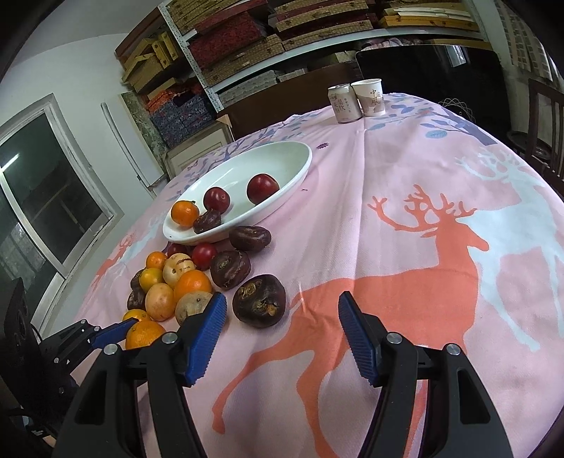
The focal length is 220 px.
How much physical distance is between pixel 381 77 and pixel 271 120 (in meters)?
0.694

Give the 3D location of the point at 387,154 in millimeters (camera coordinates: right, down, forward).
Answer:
(139, -116, 252)

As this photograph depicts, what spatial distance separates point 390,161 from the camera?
0.236 metres

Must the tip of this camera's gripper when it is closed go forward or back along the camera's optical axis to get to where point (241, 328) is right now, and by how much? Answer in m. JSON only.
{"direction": "forward", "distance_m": 0.027}

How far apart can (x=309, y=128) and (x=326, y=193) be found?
0.328 meters

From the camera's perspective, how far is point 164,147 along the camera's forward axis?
1.500 metres

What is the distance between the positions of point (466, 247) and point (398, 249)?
0.057 metres

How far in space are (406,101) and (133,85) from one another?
73.43 inches

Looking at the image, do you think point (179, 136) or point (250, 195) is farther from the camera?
point (179, 136)

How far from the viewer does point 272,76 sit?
1.046 meters

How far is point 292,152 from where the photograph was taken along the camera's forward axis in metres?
0.336

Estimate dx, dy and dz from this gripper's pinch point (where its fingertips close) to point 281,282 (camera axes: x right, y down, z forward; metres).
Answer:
(-0.003, -0.001, 0.049)

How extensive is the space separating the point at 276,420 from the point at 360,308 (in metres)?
0.088

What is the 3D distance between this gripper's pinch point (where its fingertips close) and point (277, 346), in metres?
0.035

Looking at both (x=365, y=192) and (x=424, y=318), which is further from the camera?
(x=365, y=192)

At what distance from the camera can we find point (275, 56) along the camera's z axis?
2.992 ft

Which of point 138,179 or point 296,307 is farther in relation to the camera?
point 138,179

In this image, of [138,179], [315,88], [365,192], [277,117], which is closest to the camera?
[365,192]

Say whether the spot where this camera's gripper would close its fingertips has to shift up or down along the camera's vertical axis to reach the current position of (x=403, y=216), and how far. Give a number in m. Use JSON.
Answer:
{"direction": "up", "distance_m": 0.058}

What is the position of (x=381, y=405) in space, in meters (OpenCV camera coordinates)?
(0.028, 0.047, 0.044)

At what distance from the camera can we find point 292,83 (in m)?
1.007

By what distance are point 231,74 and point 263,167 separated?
1116 mm

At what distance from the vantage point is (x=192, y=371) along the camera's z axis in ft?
0.202

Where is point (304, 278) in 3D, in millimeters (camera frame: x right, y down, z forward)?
(17, 30, 171)

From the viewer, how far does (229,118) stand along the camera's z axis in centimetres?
121.3

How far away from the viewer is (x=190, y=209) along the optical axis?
0.989ft

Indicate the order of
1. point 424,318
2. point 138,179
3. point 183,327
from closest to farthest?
point 183,327 → point 424,318 → point 138,179
